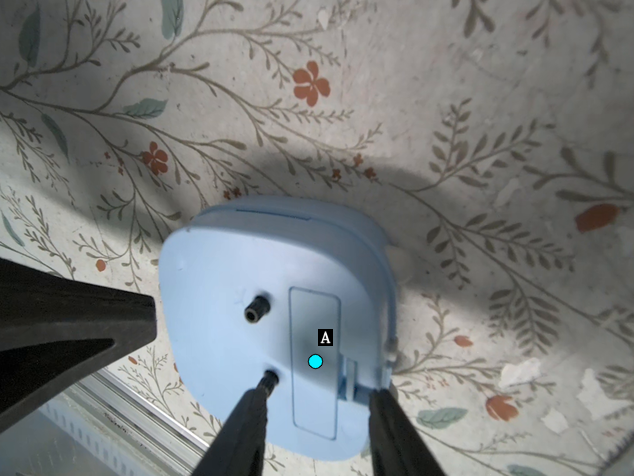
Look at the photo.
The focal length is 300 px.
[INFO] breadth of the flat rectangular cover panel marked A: 1.8 cm
